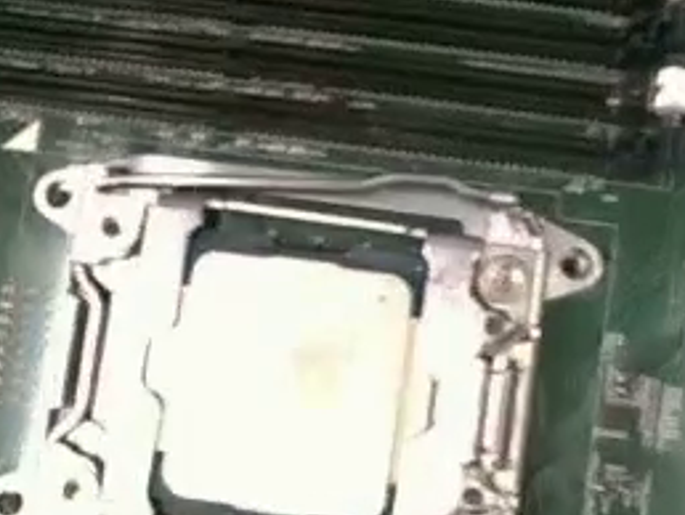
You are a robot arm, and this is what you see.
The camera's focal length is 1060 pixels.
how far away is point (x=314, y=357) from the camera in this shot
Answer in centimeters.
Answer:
18.3 cm
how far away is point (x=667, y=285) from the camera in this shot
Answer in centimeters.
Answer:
19.0 cm
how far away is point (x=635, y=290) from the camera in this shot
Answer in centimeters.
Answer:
19.0 cm
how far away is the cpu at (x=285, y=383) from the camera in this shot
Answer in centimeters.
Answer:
18.3 cm
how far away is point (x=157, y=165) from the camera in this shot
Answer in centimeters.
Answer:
19.5 cm
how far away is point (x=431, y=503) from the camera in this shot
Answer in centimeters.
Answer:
18.1 cm
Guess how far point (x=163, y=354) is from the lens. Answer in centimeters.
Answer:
18.6 cm
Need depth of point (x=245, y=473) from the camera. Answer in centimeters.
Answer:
18.2 cm
